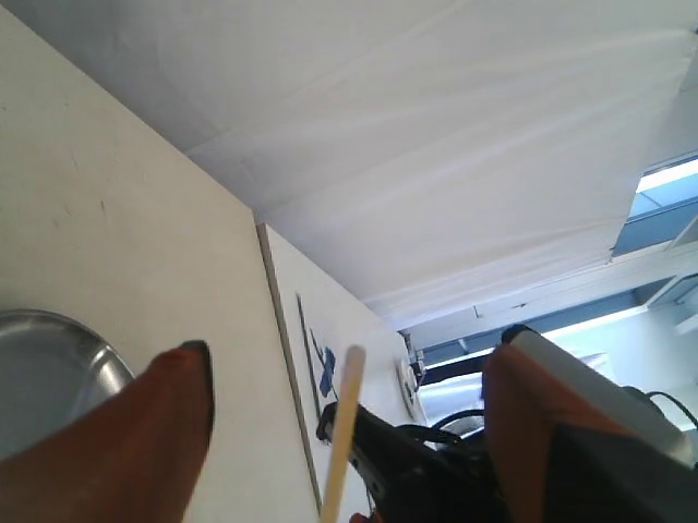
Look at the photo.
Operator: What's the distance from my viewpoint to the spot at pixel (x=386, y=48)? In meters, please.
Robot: The spot at pixel (x=386, y=48) sits about 0.838 m away.
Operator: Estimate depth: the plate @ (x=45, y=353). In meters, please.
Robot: Approximately 0.419 m.
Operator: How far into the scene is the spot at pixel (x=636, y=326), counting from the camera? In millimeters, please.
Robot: Roughly 4133 mm from the viewpoint.
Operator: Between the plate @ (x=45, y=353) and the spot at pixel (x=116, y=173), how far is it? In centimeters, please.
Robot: They're about 26.4 cm apart.
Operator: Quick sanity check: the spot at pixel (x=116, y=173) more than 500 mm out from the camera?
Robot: Yes.
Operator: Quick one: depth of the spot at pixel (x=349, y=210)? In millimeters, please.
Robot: The depth is 1222 mm.
